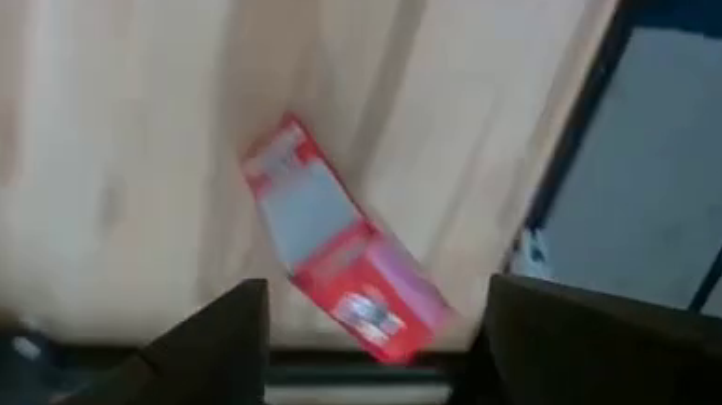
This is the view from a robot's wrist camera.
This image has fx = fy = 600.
Question: Robot, how far forward along the gripper's pointing direction is the red box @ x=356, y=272 from your fingertips (cm)?
Answer: around 12.1 cm

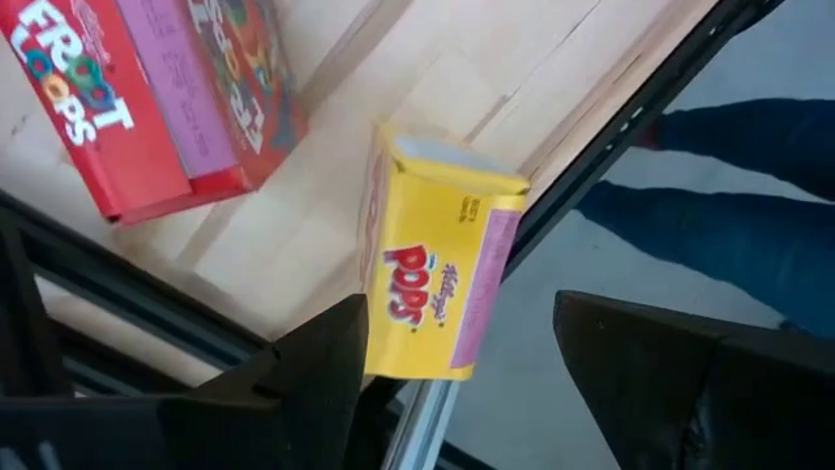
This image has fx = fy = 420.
Question: Robot, how far forward along the gripper's pointing direction is the red box @ x=180, y=135 from your fingertips (cm)?
Answer: around 0.5 cm

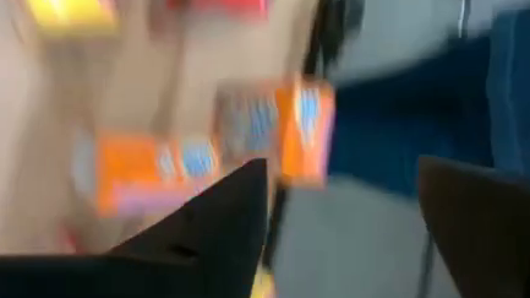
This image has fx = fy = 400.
Question: Robot, how far forward along the gripper's pointing direction is the orange box @ x=274, y=115 from your fingertips (cm)?
Answer: around 17.9 cm

